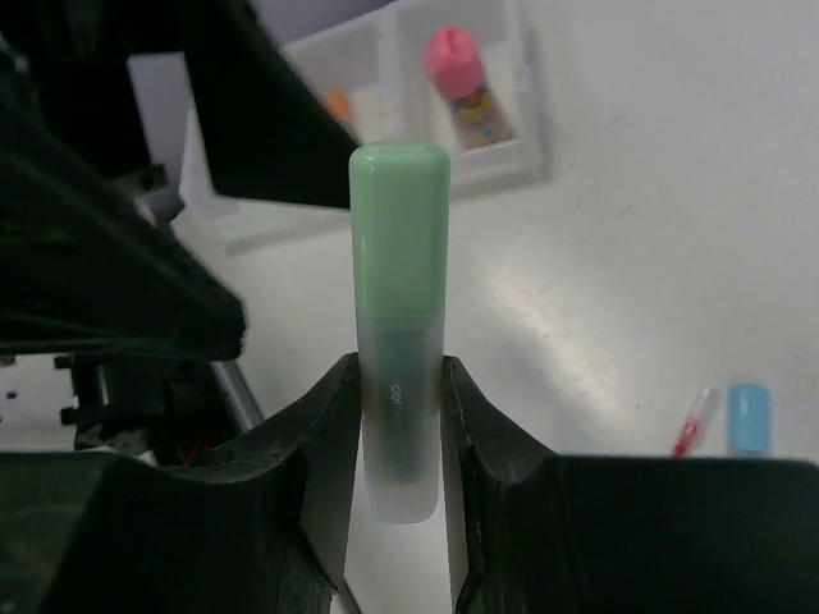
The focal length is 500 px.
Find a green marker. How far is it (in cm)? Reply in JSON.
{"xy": [399, 179], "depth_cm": 11.3}
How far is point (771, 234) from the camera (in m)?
0.375
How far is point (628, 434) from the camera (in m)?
0.374
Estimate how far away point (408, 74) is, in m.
0.471
